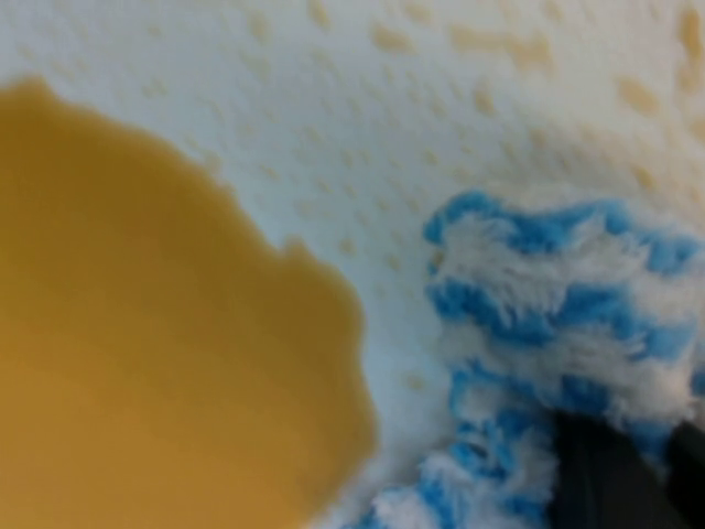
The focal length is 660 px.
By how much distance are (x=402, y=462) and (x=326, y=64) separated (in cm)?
7.8

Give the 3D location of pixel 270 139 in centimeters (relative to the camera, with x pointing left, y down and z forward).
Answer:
(1.4, -2.6, 12.8)

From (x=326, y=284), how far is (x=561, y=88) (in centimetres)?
5.8

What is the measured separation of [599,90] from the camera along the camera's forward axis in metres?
0.127

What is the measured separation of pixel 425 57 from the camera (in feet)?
0.415

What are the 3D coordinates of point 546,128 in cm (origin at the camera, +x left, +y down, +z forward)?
(-3.9, -2.7, 12.7)

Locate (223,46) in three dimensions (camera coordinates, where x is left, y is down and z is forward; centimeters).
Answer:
(2.3, -4.3, 12.7)

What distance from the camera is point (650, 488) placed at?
86mm

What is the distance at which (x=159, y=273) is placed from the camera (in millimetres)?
130

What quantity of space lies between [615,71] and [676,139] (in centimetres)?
1.7

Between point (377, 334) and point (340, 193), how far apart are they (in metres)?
0.028

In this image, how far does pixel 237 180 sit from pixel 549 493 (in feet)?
0.258

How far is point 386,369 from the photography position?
13.0cm

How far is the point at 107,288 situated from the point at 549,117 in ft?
0.298

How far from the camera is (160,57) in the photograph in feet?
0.418

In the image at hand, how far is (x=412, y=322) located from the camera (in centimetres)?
12.9

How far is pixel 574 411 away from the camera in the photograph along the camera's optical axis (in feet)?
0.352

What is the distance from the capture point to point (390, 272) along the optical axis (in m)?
0.129
